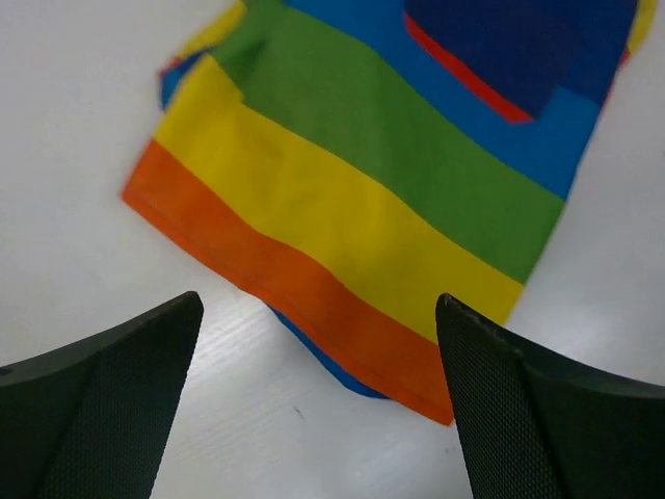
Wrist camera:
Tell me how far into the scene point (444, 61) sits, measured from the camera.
approx. 0.288 meters
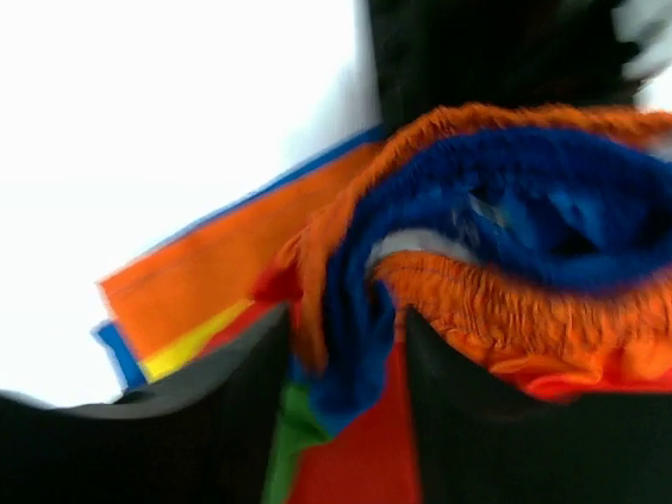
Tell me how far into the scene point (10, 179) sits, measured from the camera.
approx. 0.257 meters
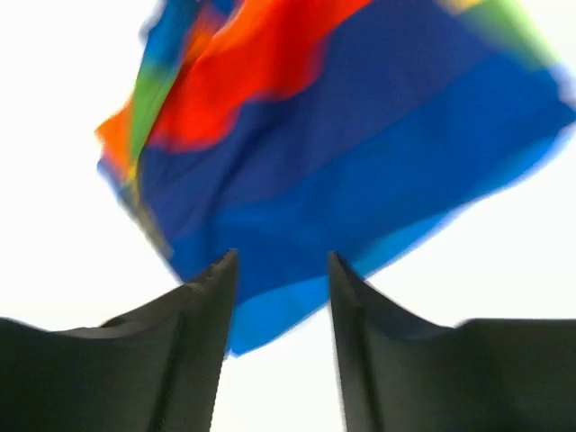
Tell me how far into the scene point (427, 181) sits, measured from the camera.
approx. 0.235 meters
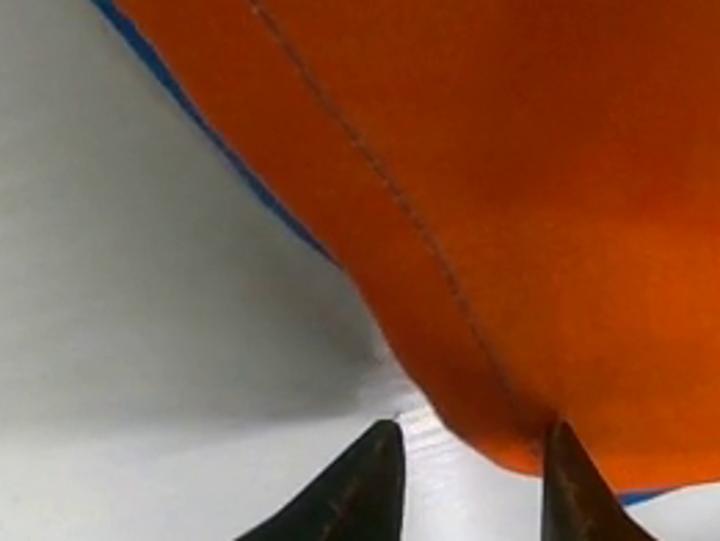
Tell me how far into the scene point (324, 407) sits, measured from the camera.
approx. 0.153 meters
